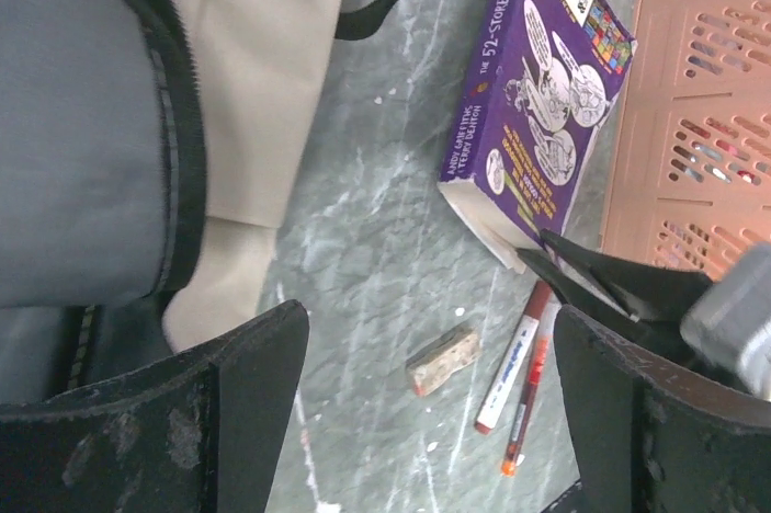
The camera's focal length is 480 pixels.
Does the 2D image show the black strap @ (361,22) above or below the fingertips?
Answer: Above.
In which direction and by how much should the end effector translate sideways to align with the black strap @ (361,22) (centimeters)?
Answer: Left by 3.3 cm.
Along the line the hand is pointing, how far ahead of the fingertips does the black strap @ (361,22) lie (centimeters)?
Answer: 12.8 cm.
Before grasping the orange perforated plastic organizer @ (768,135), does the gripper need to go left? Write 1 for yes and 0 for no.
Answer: 0
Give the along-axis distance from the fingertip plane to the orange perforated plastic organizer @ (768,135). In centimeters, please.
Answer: 18.9 cm.
